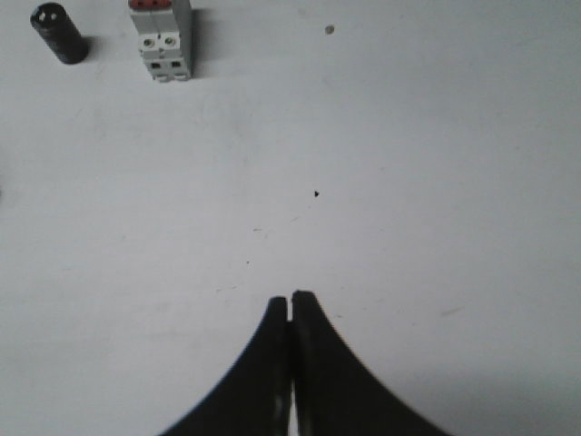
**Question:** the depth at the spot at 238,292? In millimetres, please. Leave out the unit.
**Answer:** 347

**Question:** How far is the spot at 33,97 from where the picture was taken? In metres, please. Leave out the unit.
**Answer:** 0.413

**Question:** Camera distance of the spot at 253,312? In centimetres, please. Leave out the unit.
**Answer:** 34.1

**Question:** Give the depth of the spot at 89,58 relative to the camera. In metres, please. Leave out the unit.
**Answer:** 0.426

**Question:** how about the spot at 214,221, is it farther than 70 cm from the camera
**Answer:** No.

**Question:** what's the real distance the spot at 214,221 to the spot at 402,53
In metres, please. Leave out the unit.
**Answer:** 0.236

